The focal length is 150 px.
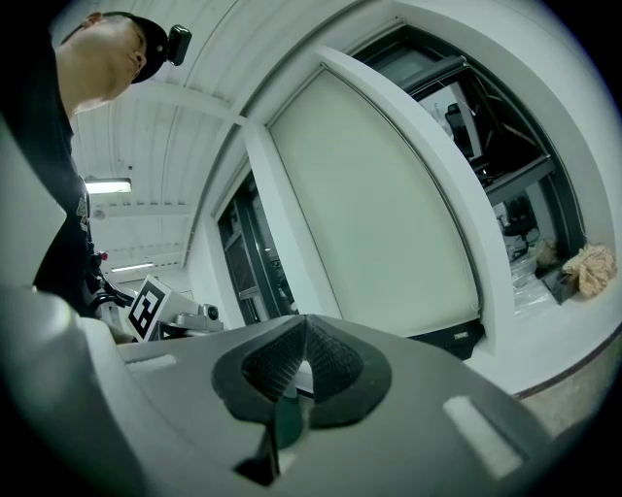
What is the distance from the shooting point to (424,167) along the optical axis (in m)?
0.514

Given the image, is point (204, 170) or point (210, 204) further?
point (210, 204)

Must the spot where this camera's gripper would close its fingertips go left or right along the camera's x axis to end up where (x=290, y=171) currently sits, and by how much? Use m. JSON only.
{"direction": "left", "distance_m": 0.145}

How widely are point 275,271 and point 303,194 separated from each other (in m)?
0.979

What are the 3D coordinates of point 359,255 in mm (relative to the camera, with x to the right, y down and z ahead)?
(254, 56, 747)

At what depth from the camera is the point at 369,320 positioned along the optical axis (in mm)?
723

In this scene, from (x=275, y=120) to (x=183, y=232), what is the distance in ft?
9.583

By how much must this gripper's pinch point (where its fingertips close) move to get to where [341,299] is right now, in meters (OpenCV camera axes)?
(0.190, 0.271, 0.724)

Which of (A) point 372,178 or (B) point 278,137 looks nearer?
(A) point 372,178

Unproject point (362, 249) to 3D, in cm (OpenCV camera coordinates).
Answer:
(26.5, 2.5, 73.5)

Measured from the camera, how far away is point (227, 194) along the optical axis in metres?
1.698

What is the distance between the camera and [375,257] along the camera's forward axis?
0.693m

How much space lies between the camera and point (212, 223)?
2041 millimetres

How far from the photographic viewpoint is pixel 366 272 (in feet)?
2.380

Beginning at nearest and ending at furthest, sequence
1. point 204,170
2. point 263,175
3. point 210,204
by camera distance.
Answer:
point 263,175 < point 204,170 < point 210,204

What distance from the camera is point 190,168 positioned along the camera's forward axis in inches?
55.40

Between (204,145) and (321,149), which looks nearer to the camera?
(321,149)

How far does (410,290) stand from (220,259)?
88.65 inches

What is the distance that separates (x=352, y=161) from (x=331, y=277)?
0.670 m

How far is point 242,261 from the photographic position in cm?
175.4

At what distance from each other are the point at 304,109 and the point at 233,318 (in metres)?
2.446

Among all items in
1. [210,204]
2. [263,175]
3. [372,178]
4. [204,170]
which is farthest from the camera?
[210,204]

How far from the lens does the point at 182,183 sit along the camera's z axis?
155.6cm

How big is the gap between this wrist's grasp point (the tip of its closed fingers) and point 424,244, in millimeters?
673

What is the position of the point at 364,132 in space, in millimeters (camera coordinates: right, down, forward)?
(293, -612, 652)

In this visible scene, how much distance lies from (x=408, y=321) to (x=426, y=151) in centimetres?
76.3

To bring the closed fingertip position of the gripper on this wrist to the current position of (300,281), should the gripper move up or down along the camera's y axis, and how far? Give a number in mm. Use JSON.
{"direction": "down", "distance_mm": 151}
